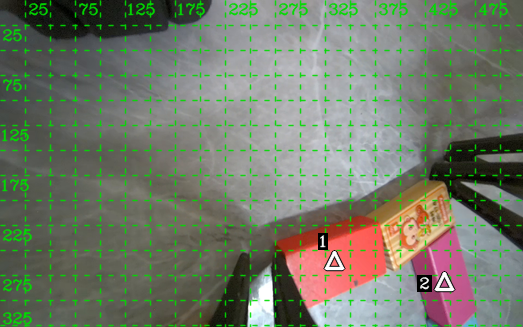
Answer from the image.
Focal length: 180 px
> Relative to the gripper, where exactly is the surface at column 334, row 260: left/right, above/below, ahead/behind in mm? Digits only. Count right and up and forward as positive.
[+39, +1, +2]
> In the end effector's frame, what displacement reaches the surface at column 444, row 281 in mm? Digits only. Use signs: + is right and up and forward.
[+121, -31, +11]
